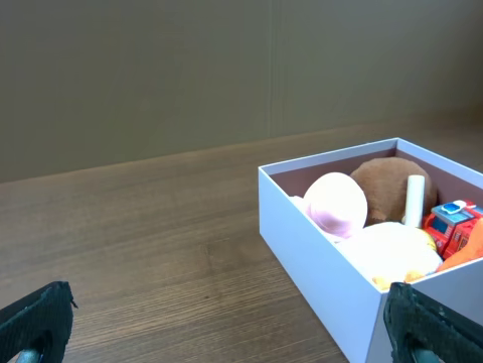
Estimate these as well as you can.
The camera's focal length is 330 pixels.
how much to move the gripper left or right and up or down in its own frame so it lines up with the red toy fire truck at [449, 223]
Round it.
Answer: 8 inches right / 4 inches down
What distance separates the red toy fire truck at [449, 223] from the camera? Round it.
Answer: 12 inches
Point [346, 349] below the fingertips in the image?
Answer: yes
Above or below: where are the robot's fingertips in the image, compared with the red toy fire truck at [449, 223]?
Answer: below
